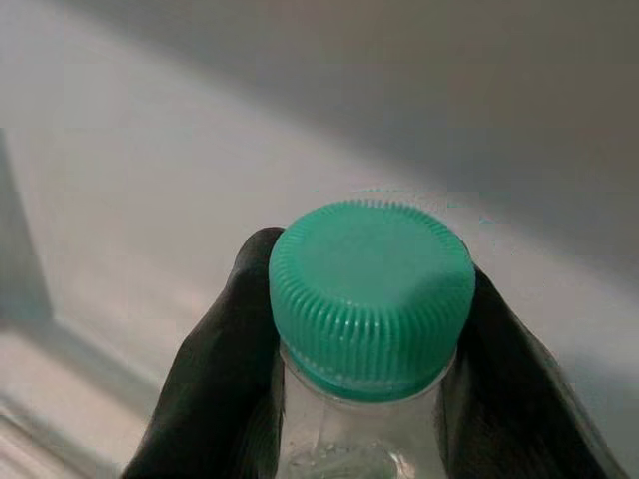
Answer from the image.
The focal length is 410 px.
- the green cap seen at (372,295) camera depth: 6 centimetres
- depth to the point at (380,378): 6 centimetres
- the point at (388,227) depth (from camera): 7 centimetres
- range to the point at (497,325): 6 centimetres
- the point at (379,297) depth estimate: 6 centimetres
